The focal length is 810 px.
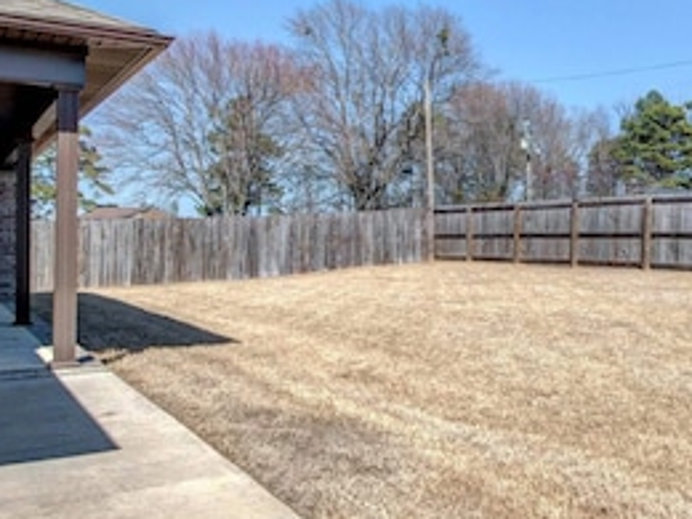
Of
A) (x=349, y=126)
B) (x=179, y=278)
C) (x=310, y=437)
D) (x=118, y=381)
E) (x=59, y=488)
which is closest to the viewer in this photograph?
(x=59, y=488)

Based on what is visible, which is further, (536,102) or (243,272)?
(536,102)

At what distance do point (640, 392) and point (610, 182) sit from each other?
95.7ft

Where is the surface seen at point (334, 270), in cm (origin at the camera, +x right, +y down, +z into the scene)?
(-18, 24, 2002)

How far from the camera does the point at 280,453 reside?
4.38 m

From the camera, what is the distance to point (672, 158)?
3122 centimetres

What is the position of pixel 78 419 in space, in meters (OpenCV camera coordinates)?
(-1.54, 0.95, 5.26)

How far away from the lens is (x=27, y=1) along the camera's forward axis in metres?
6.84

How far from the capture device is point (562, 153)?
33.5 meters

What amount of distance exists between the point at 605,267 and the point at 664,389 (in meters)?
10.4

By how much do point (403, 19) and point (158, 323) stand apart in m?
22.8

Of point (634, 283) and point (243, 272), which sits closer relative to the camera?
point (634, 283)

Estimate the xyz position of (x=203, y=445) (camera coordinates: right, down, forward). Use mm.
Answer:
(-709, 974, 4495)

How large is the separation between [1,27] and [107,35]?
694 mm

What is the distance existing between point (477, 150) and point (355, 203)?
17.5ft

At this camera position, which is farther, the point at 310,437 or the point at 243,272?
the point at 243,272

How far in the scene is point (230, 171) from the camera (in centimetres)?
3144

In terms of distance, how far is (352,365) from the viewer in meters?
7.07

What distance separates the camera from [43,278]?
19.4 metres

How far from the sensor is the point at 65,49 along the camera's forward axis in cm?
689

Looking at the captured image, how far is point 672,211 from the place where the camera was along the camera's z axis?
13.9 metres

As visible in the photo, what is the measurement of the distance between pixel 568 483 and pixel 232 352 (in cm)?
489

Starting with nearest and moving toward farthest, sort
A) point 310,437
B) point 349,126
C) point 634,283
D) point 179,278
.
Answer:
1. point 310,437
2. point 634,283
3. point 179,278
4. point 349,126
